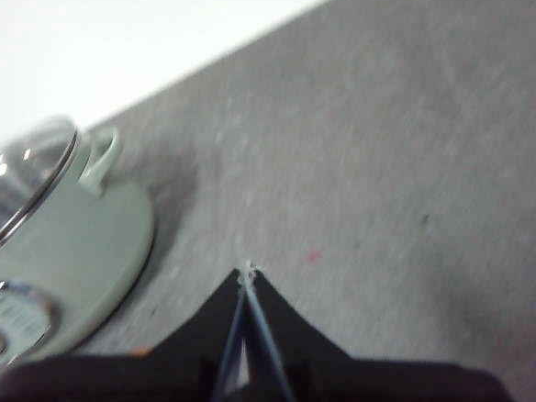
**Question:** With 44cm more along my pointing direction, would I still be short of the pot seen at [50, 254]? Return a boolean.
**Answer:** false

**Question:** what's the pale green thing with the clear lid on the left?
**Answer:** a pot

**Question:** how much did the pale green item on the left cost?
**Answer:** can't tell from the photo

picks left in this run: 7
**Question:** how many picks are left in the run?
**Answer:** There are 7 picks left in this run.

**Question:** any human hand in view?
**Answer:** no

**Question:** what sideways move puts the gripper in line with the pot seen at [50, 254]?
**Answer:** left by 16.4cm

